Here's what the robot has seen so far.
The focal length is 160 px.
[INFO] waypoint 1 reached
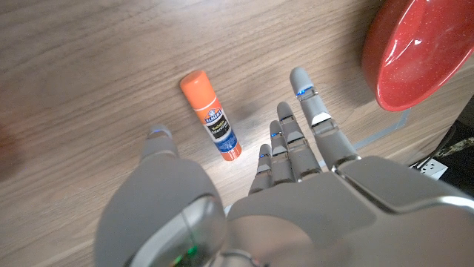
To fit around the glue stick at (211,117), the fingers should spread 26 millimeters.
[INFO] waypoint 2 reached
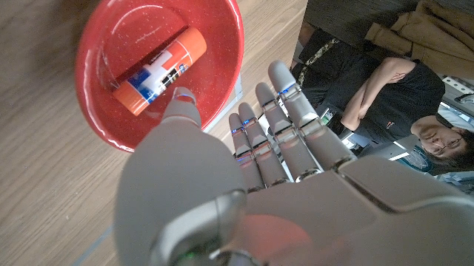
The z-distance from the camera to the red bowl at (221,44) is 194 millimeters.
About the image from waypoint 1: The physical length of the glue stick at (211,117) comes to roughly 106 millimeters.
